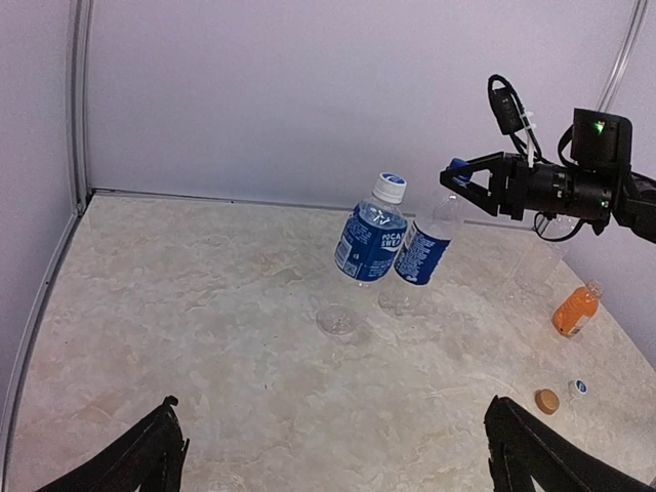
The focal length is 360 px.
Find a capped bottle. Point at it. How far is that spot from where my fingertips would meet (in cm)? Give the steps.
Where the fingertips would meet: at (333, 425), depth: about 9.4 cm
Capped bottle: at (374, 221), depth: about 36.6 cm
Ahead = object depth - fingertip depth = 36.6 - 9.4 = 27.2 cm
Right of the fingertips: about 4.5 cm
Down from the fingertips: about -7.6 cm
Distance = sqrt(ahead^2 + right^2 + down^2) = sqrt(27.2^2 + 4.5^2 + (-7.6)^2) = 28.6 cm
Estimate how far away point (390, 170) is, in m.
0.739
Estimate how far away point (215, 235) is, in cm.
55.3
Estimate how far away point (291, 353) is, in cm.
41.4
